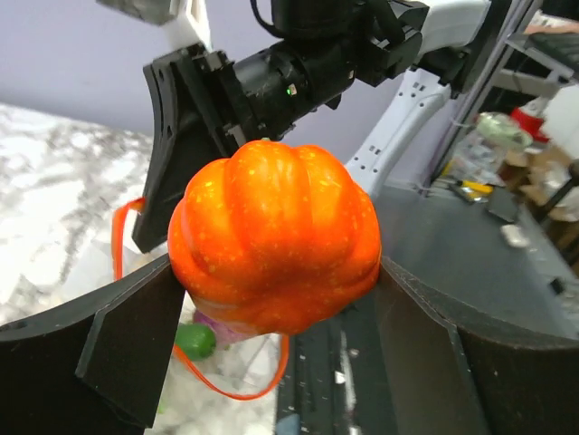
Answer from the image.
<question>Distance of point x=259, y=202 relative to point x=46, y=241?
A: 3058 millimeters
B: 1716 millimeters
C: 963 millimeters
D: 541 millimeters</question>
<answer>D</answer>
<question>Please determine how far apart point x=312, y=340 and point x=57, y=393 are.
A: 798 millimeters
B: 455 millimeters
C: 1399 millimeters</question>
<answer>B</answer>
<question>between point x=256, y=42 and point x=412, y=371 which is further from camera
A: point x=256, y=42
B: point x=412, y=371</question>
<answer>A</answer>
<question>Is point x=312, y=340 further back in the scene than point x=28, y=389?
A: No
B: Yes</question>
<answer>B</answer>
<question>the camera and point x=57, y=393 less than 30 millimeters apart?
A: No
B: Yes</question>
<answer>A</answer>
